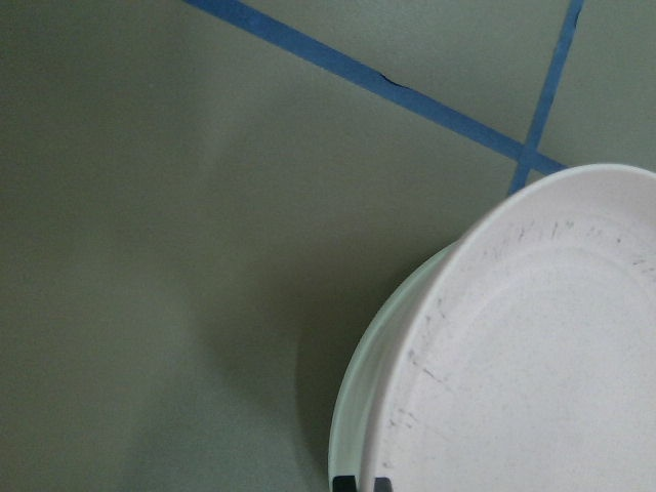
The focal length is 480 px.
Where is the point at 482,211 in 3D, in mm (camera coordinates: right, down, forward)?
(85, -20, 263)

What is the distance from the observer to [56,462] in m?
0.202

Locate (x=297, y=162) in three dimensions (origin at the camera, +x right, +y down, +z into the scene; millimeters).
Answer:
(-14, -40, 220)

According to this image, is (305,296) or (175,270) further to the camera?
(305,296)

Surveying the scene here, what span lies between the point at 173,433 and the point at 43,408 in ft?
0.181

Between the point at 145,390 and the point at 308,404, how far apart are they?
0.079 meters

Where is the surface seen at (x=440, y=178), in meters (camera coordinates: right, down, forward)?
(0.058, -0.037, 0.250)

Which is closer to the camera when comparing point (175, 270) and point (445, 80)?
point (175, 270)

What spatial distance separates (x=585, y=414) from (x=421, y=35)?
7.59 inches

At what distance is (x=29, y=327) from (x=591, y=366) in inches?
9.53

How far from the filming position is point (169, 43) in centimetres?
19.4

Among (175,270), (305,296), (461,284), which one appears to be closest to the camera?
(461,284)

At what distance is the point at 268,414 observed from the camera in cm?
23.4

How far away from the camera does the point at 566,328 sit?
0.694 feet

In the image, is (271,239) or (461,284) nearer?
(461,284)

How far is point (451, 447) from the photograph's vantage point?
7.41 inches

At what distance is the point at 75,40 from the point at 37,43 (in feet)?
0.043

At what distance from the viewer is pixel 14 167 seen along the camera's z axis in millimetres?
182

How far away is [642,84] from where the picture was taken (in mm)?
293

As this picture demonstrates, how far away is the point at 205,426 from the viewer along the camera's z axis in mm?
224

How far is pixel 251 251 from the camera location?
0.719ft

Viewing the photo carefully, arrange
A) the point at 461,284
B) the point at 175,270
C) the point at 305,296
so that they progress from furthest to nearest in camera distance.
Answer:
the point at 305,296
the point at 175,270
the point at 461,284
